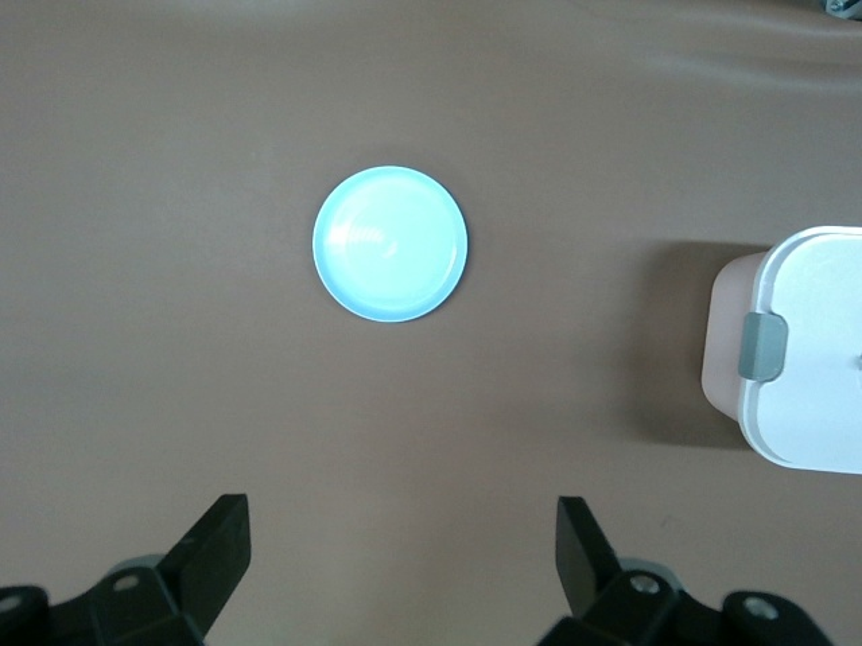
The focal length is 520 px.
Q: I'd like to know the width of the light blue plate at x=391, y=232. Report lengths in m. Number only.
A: 0.185
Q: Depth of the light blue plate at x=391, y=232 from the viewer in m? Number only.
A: 0.633
